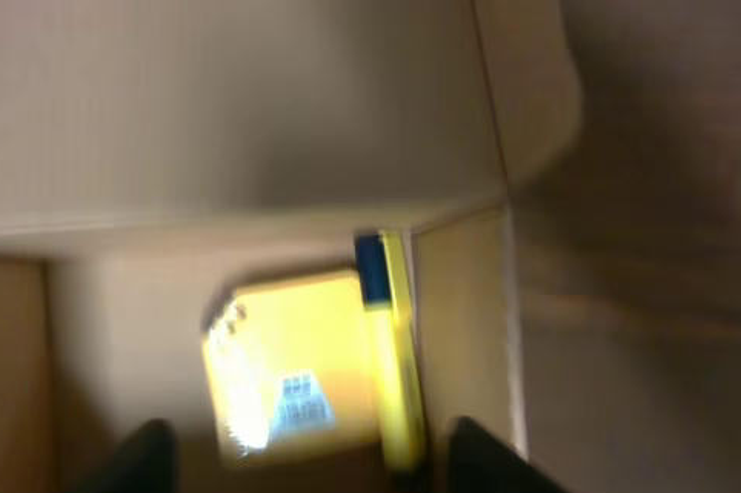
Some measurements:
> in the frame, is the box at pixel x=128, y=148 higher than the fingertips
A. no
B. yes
B
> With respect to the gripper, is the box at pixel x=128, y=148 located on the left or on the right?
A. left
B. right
A
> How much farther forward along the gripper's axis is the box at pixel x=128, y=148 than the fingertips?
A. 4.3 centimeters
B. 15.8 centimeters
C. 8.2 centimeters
C
